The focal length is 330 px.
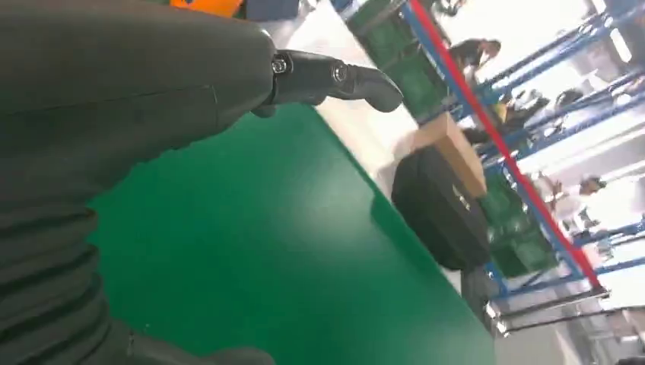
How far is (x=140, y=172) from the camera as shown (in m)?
0.322

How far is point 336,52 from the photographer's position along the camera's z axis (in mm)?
910
